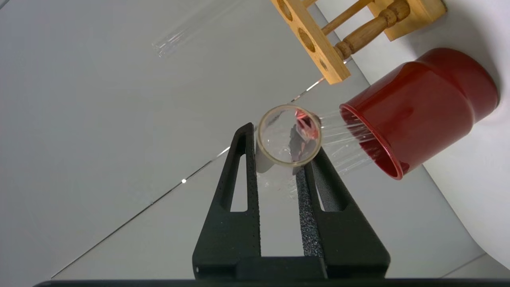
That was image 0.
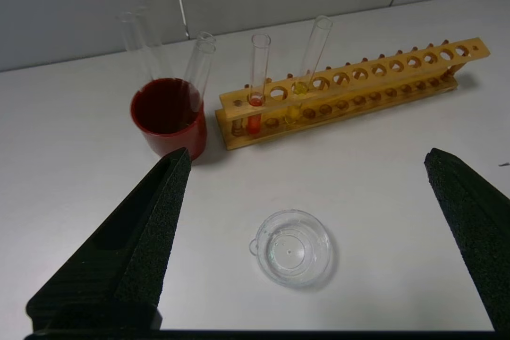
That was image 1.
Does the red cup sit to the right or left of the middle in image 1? left
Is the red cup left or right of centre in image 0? right
